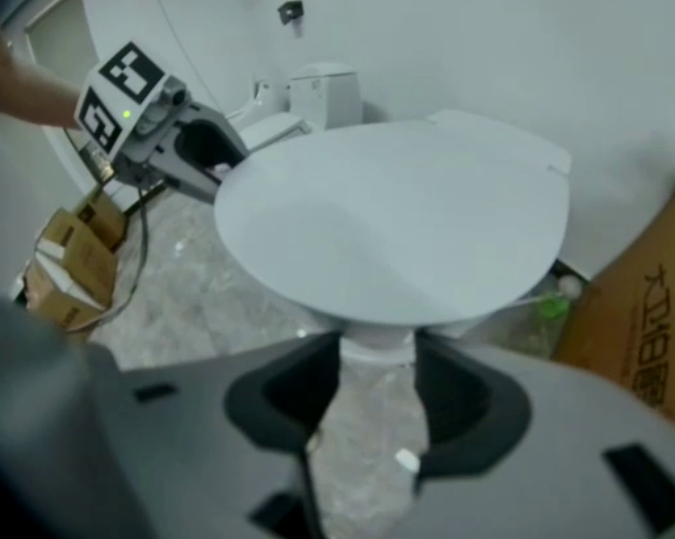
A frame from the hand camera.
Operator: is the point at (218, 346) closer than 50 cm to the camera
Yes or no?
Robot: no
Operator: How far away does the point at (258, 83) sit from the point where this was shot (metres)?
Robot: approx. 1.150 m
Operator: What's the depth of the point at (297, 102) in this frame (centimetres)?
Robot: approx. 80.1 cm
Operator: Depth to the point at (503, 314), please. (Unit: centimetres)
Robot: approx. 55.2 cm
